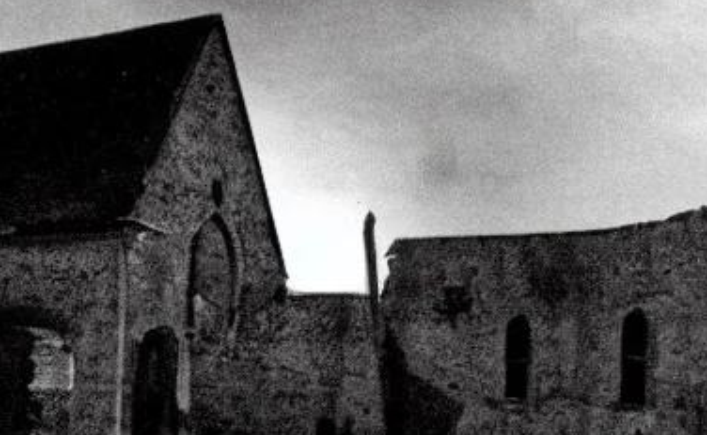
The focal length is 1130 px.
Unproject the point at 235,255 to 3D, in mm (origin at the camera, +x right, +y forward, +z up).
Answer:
(-2239, 21308, -719)

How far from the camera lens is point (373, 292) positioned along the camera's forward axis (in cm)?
2131

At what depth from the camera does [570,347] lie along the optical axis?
20.0 meters

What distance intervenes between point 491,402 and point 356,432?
254cm

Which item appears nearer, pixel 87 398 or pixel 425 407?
pixel 87 398

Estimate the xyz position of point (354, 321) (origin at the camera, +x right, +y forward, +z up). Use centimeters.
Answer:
(1, 2116, -195)

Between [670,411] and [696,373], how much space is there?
75cm

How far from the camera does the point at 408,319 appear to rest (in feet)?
70.1

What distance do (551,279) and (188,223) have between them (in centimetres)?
655

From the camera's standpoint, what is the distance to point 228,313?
69.1 ft

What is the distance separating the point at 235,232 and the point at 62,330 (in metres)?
4.61

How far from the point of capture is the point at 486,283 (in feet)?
68.5

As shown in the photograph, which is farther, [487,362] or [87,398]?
[487,362]

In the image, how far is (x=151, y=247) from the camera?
61.1ft

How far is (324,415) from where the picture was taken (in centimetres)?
2089

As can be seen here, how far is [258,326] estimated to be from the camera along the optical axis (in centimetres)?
2123

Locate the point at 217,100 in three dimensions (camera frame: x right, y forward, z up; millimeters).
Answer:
(-2572, 21246, 2177)

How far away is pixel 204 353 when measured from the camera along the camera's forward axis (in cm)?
1983

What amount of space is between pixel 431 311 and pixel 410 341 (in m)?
0.69

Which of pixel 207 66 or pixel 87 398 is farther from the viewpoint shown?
pixel 207 66

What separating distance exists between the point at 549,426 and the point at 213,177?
7.54m
